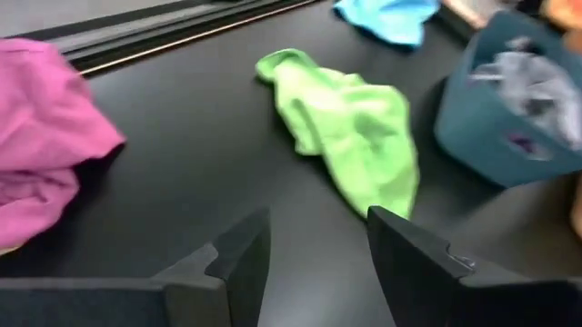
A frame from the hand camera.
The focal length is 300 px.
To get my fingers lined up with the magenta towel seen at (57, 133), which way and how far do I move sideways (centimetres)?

21.3 cm to the left.

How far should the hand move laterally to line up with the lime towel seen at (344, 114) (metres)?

0.051 m to the right.

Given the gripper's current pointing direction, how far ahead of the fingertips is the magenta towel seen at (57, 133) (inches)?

5.8 in.

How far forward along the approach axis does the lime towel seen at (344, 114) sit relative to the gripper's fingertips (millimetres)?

266 mm.

